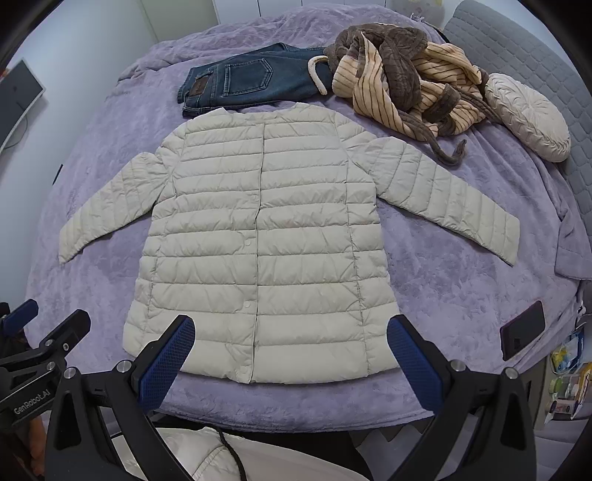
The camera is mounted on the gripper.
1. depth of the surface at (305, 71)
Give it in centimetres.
45.7 centimetres
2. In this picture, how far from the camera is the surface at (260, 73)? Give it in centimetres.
47.0 centimetres
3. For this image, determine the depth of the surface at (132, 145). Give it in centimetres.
48.6 centimetres
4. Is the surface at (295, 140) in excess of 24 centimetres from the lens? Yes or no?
yes
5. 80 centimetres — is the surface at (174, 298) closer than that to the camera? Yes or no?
yes
